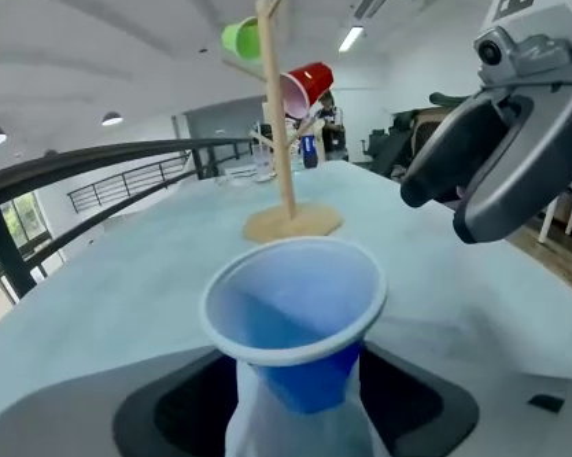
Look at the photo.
Point (383, 126) appears at a camera distance of 527.8 centimeters.
From the camera's viewpoint, the closer of point (133, 102) and point (181, 325) is point (181, 325).
Going straight from point (362, 179) to point (383, 126) covers 602.2 centimeters.
